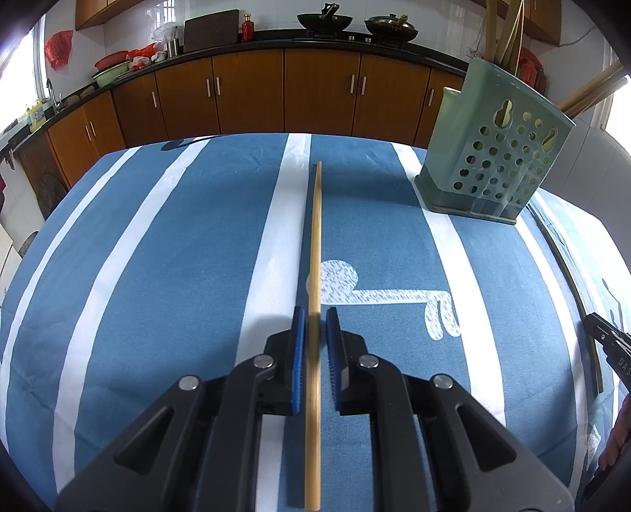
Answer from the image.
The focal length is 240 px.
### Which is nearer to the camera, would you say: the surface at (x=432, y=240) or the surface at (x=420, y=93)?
surface at (x=432, y=240)

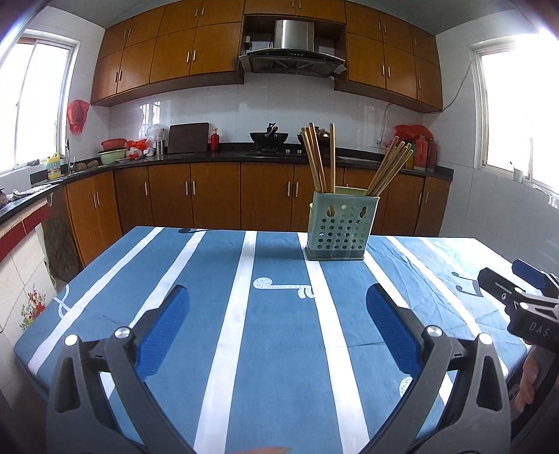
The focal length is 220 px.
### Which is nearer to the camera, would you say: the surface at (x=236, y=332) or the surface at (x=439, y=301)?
surface at (x=236, y=332)

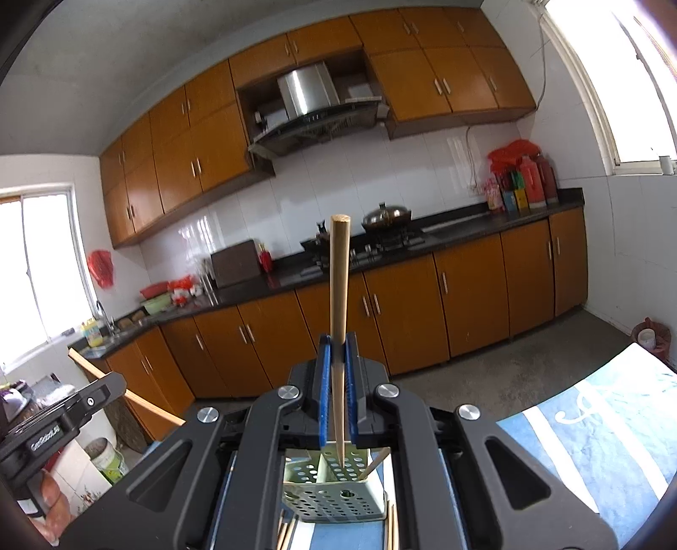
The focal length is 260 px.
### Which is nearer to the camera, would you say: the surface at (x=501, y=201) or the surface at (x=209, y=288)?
surface at (x=501, y=201)

